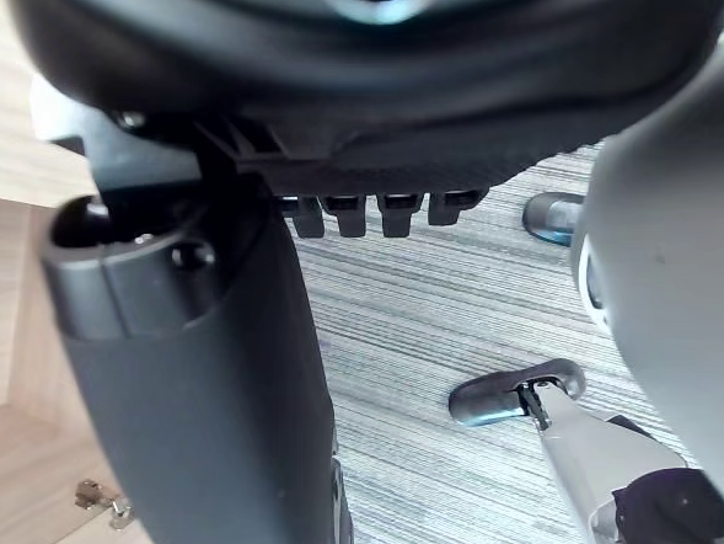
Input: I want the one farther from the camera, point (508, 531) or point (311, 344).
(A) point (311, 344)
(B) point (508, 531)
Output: B
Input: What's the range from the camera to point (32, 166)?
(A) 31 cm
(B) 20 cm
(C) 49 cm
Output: A
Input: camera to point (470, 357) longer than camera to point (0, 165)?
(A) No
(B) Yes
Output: B
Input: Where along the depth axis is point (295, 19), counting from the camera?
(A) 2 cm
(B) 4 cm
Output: B
